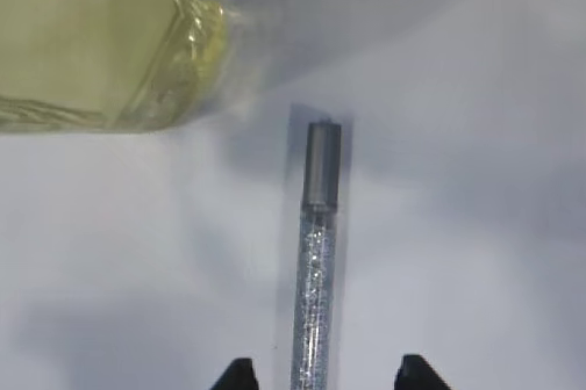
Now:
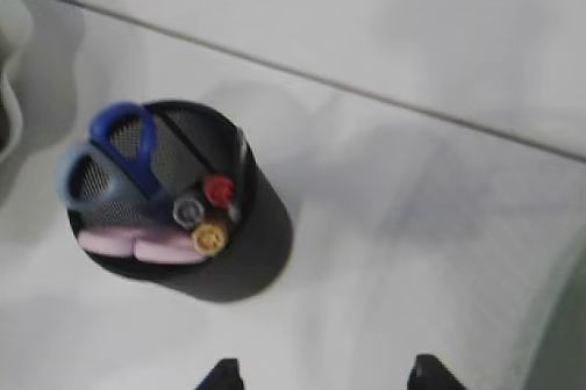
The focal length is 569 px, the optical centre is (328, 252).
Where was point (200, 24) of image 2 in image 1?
out of view
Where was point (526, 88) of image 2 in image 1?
out of view
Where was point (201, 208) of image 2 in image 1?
out of view
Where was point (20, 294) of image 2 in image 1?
out of view
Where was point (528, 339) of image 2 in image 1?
out of view
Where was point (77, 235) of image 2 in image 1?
out of view
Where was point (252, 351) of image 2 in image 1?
out of view
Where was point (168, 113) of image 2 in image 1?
out of view
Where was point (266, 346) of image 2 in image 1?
out of view
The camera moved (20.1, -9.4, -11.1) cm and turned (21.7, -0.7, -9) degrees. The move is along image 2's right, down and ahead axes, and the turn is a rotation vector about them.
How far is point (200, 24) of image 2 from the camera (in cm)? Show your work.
In image 1: out of view, so can't triangulate
Estimated depth: about 37.0 cm
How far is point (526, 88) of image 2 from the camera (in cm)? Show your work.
In image 1: out of view, so can't triangulate
Estimated depth: about 33.5 cm
